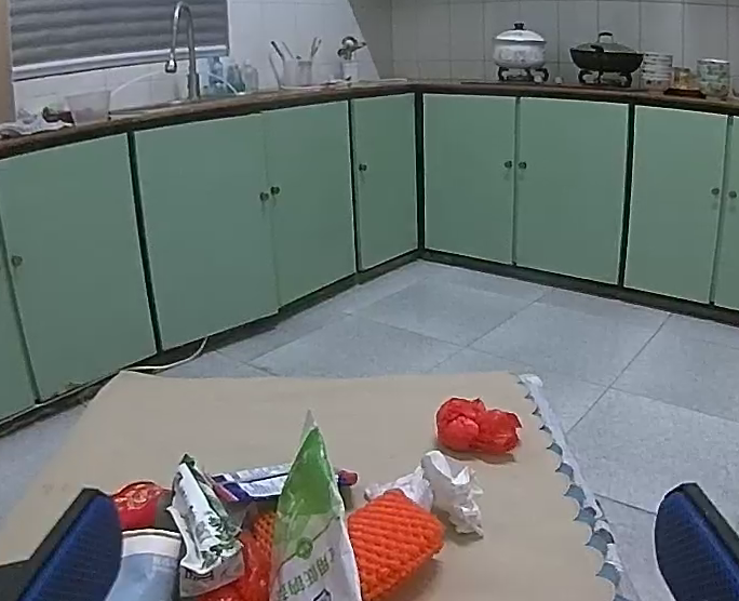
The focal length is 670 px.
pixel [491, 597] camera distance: 47 cm
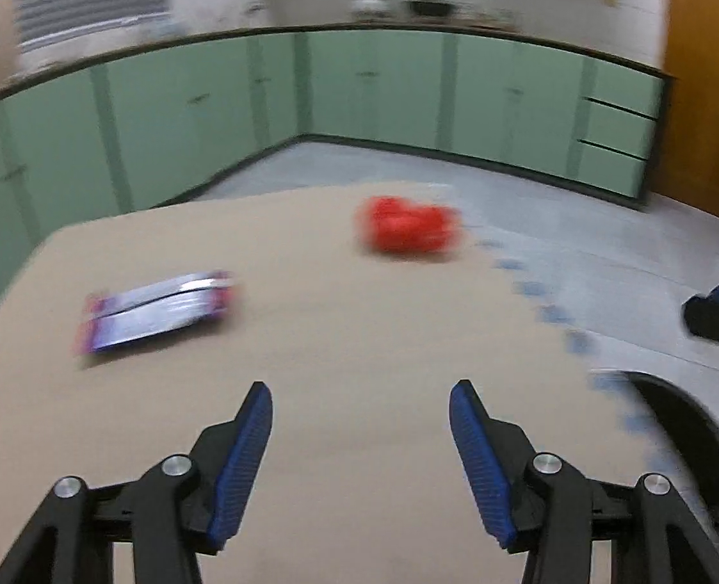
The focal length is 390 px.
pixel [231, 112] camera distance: 176 cm
